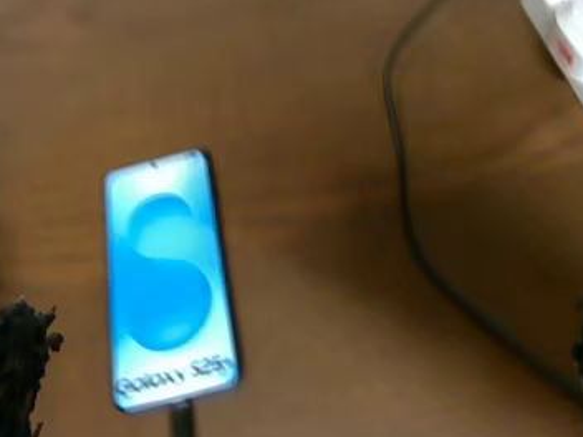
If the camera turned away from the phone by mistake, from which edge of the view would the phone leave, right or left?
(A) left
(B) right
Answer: A
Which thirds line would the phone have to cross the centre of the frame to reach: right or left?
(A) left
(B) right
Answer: B
